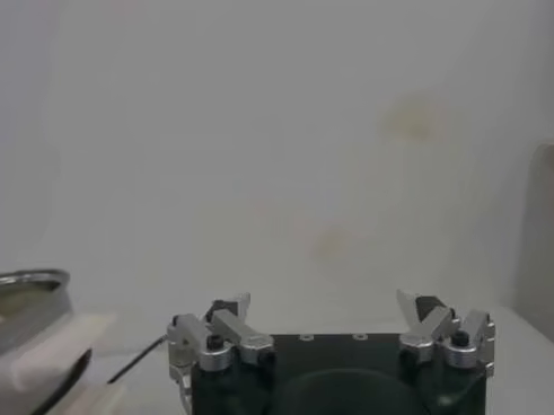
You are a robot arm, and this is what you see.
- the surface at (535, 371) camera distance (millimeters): 401
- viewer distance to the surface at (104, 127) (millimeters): 576
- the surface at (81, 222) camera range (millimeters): 613
